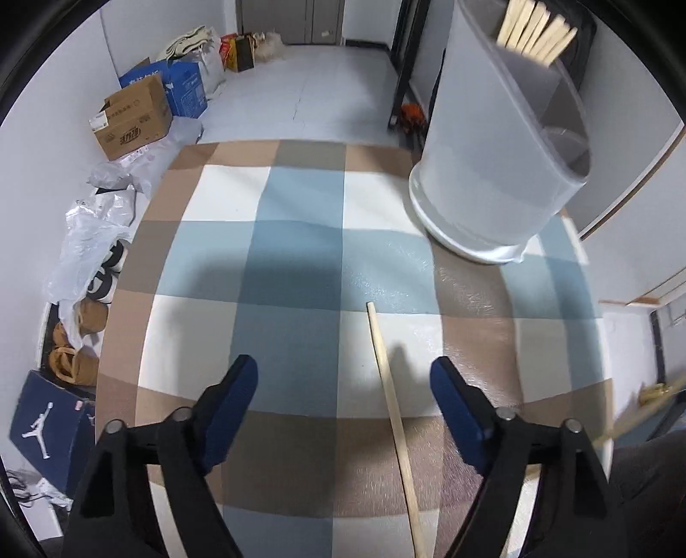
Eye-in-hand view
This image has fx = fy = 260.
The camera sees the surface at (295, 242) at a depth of 7in.
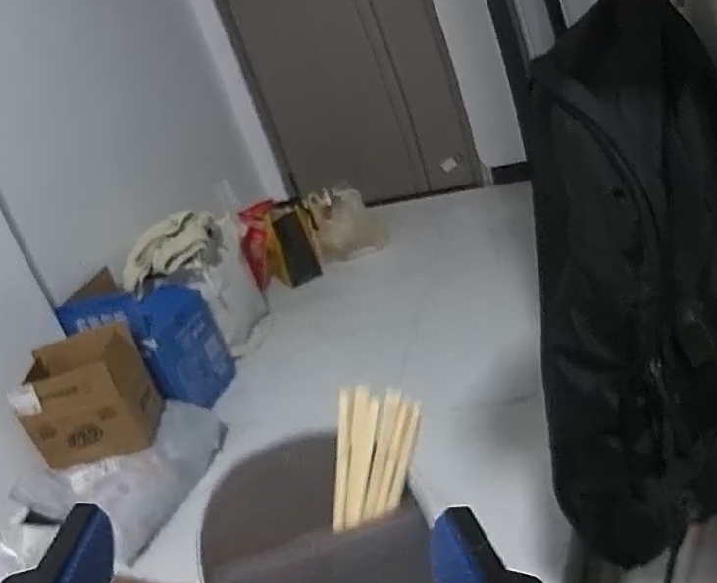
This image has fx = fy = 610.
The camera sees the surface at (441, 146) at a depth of 96in.
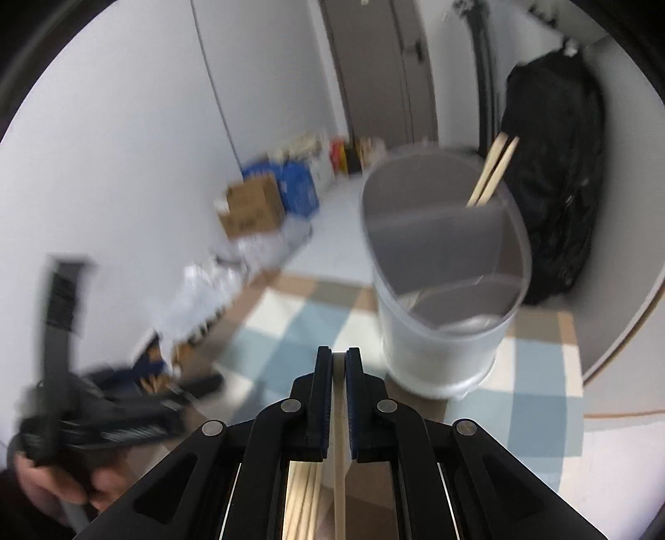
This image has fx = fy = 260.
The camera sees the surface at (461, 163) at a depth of 6in.
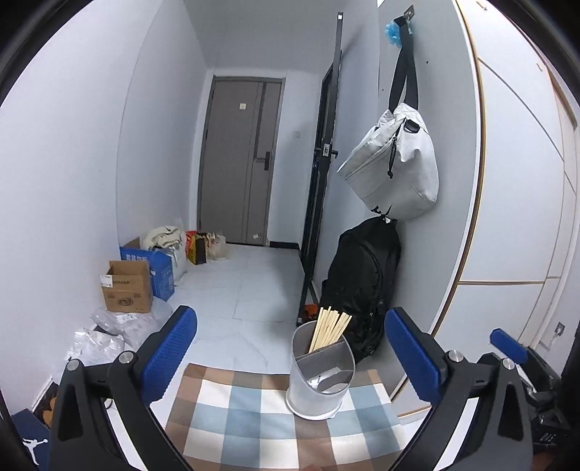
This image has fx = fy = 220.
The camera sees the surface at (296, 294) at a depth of 65in.
